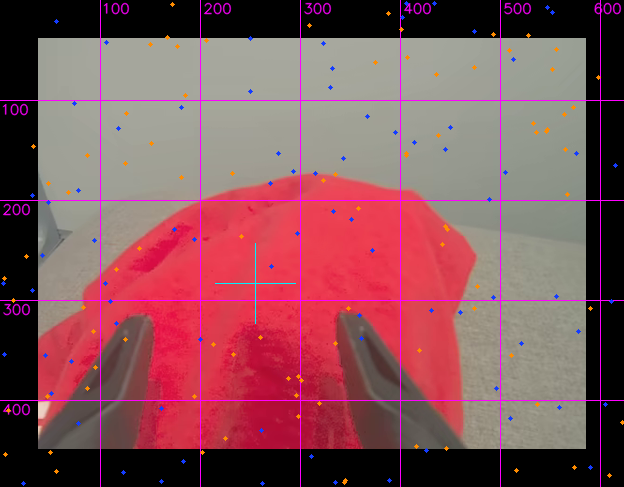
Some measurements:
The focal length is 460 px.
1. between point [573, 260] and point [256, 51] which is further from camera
Point [256, 51].
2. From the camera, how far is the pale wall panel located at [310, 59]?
22.0 inches.
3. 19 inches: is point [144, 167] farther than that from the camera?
Yes.
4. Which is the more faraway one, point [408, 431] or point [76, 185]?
Point [76, 185].
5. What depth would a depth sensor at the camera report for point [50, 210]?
29.1 inches.
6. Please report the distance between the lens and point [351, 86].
22.7 inches.
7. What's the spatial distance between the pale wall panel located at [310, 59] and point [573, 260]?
14.0 inches.
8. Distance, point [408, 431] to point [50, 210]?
31.9 inches.
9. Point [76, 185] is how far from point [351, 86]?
17.4 inches.
